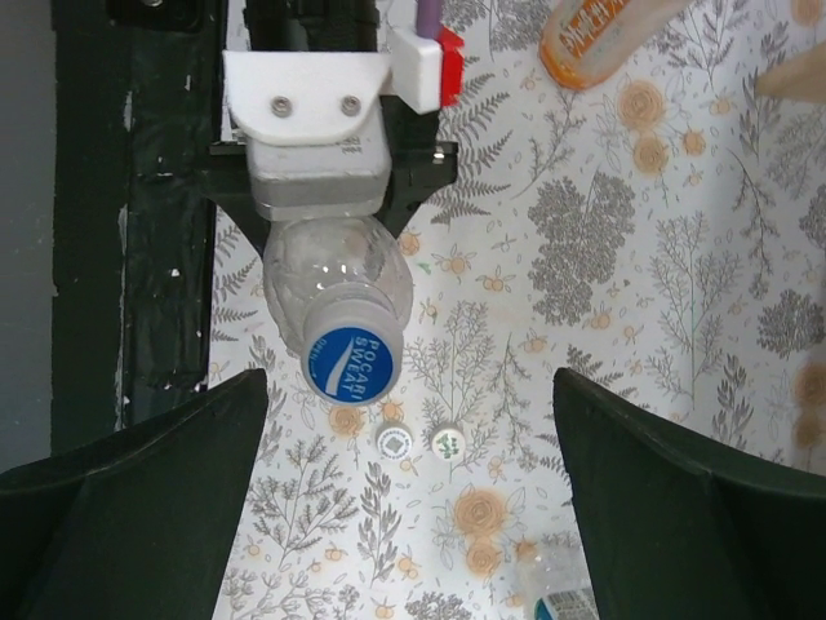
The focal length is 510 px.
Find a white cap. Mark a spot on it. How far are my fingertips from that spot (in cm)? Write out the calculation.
Where the fingertips would meet: pixel (408, 381), depth ≈ 14.9 cm
White cap: pixel (354, 341), depth ≈ 14.7 cm
Forward = object depth - fingertip depth = 14.7 - 14.9 = -0.2 cm
Right of the fingertips ≈ -1.6 cm
Down from the fingertips ≈ -1.2 cm
Straight-line distance = √(forward² + right² + down²) = √((-0.2)² + (-1.6)² + (-1.2)²) = 2.0 cm
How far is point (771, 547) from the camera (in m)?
0.058
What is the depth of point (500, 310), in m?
0.422
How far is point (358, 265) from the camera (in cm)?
17.8
